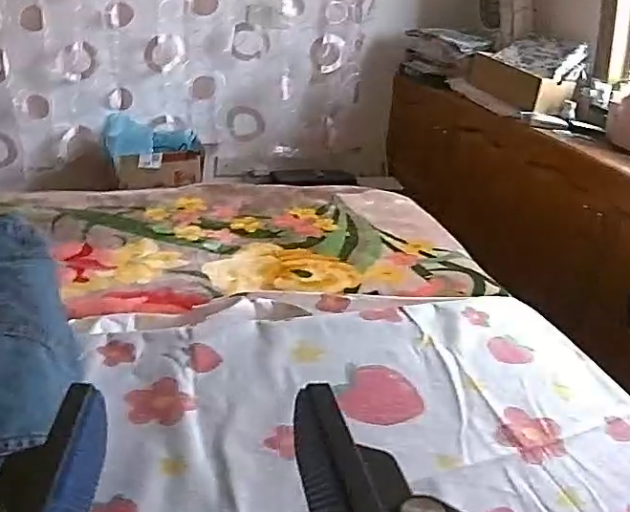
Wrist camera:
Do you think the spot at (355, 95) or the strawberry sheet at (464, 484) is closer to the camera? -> The strawberry sheet at (464, 484)
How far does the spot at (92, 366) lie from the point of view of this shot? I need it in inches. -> 17.7 in
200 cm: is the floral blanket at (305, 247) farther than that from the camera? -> No
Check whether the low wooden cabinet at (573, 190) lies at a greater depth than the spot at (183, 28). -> No
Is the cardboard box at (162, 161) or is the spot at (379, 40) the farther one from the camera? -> The spot at (379, 40)
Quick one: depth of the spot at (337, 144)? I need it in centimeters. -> 237.0 cm
